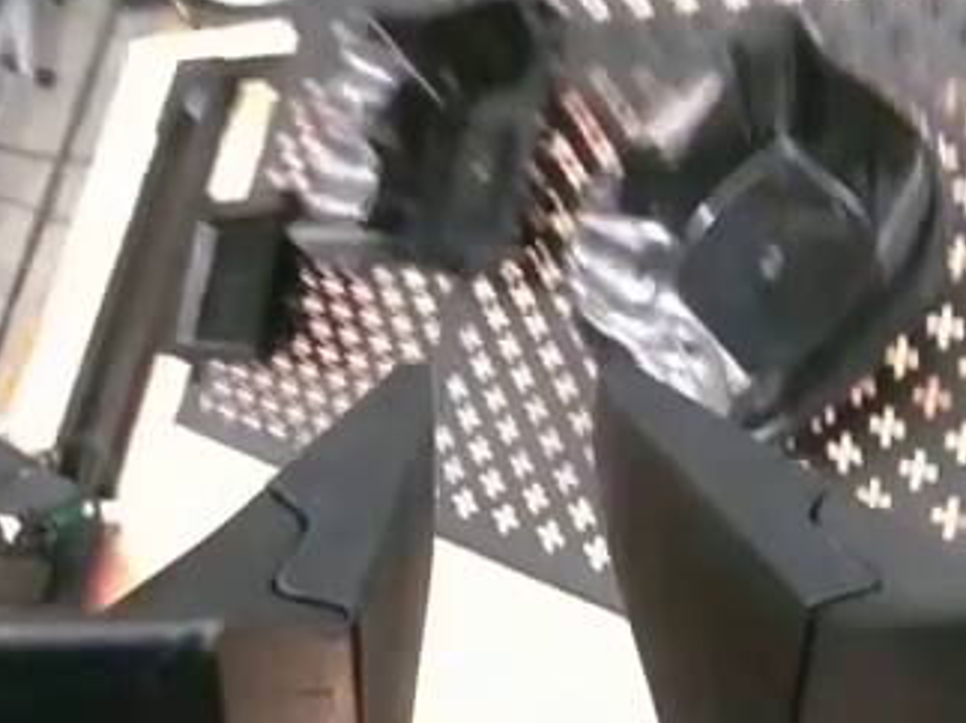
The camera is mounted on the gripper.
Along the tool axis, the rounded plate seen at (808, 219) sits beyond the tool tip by eleven centimetres.
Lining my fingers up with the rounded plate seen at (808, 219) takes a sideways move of seven centimetres to the right.
